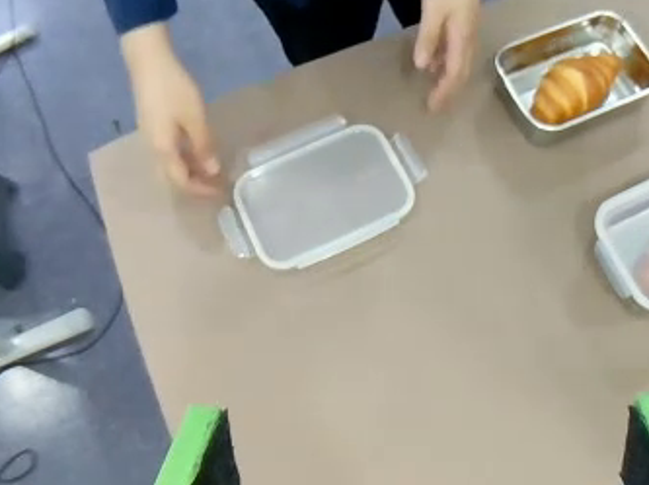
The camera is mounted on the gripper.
Query: Depth of the croissant at 575,86 from the viewer?
Result: approximately 79.7 cm
Query: Would the croissant at 575,86 go between two walls 13 cm apart?
Result: yes
